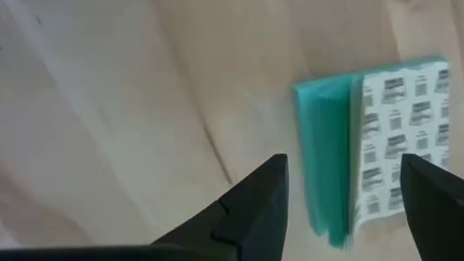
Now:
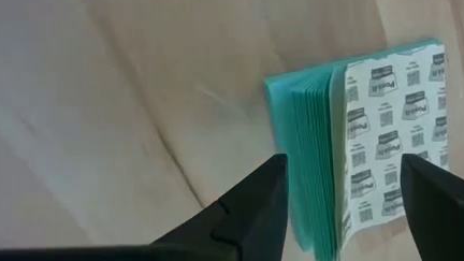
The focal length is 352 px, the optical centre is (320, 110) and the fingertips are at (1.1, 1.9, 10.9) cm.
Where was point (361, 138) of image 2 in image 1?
[373, 139]
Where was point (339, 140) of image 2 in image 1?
[356, 140]
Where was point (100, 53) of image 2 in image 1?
[163, 58]
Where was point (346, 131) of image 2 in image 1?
[361, 133]
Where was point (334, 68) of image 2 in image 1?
[353, 78]
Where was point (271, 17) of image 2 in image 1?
[302, 34]
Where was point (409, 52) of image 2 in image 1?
[418, 67]
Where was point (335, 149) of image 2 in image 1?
[352, 148]
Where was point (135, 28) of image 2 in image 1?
[192, 39]
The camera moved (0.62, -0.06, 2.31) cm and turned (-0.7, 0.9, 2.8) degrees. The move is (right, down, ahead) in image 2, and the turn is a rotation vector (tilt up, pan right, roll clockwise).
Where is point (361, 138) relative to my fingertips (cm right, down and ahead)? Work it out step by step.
Same point in image 1: (373, 139)
Lens distortion: small
With the camera's turn undone = (373, 139) rotated by (0.7, -0.9, -2.8) degrees = (369, 132)
Disparity in x = 369 - 361 = 8 px, too small to triangulate
Depth by eye: about 14.1 cm
Right of the camera = (x - centre x) * depth / focal length = (361 - 320) * 14.1 / 352 = 1.6 cm
Down from the camera = (y - centre y) * depth / focal length = (138 - 110) * 14.1 / 352 = 1.1 cm
Offset = (right, down, depth) - fingertips = (1.6, 1.1, 14.1) - (1.1, 1.9, 10.9) = (0.5, -0.8, 3.2) cm
Would closing now pinch that exact spot? no
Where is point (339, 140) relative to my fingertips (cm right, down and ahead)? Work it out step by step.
Same point in image 1: (356, 140)
Lens distortion: small, but the parallax is too slight for a reliable depth
Depth by eye: about 13.6 cm
Right of the camera = (x - centre x) * depth / focal length = (339 - 320) * 13.6 / 352 = 0.7 cm
Down from the camera = (y - centre y) * depth / focal length = (140 - 110) * 13.6 / 352 = 1.2 cm
Offset = (right, down, depth) - fingertips = (0.7, 1.2, 13.6) - (1.1, 1.9, 10.9) = (-0.4, -0.7, 2.7) cm
Would closing now pinch that exact spot? no
